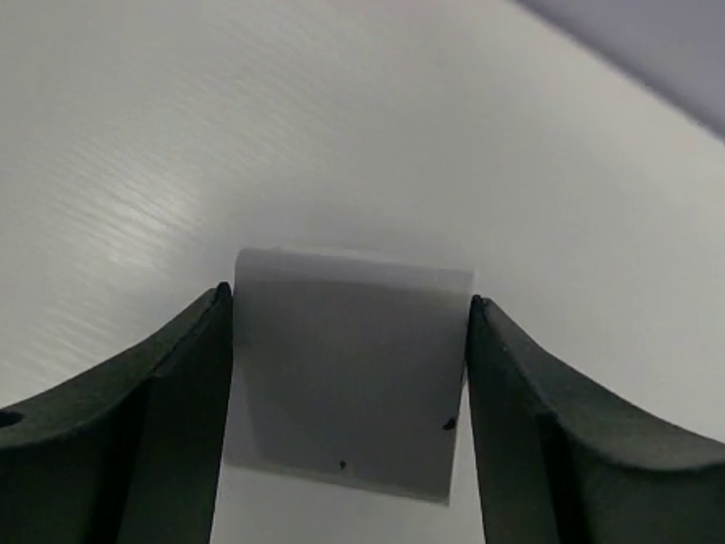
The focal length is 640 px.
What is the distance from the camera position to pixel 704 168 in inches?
11.62

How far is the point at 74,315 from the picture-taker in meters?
0.235

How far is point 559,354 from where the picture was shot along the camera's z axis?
27.9 centimetres

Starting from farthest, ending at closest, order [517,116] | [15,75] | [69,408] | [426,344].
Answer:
[517,116] > [15,75] > [426,344] > [69,408]

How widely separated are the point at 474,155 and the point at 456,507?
0.148 m

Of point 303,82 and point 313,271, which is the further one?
point 303,82

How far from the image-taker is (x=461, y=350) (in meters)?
0.138

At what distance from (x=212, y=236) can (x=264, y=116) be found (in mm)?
51

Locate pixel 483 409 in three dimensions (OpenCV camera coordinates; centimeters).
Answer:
(2.3, 2.6, 12.3)

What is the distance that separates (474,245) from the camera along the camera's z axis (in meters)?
0.269

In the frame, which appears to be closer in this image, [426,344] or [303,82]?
[426,344]

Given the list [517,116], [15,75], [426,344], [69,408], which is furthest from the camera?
[517,116]

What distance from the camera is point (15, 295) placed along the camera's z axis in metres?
0.230

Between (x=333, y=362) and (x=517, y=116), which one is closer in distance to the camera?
(x=333, y=362)

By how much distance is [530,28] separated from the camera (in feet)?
0.895

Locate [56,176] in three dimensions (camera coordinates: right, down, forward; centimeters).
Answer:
(-11.1, -3.5, 23.2)

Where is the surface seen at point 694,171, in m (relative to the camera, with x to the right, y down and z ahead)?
(0.158, -0.047, 0.294)

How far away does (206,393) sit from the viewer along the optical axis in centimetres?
11.6

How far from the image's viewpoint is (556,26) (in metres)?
0.275

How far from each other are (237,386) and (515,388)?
75mm

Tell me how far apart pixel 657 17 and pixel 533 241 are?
10.4 centimetres

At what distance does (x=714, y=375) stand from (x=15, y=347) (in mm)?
299

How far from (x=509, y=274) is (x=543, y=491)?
0.660 ft
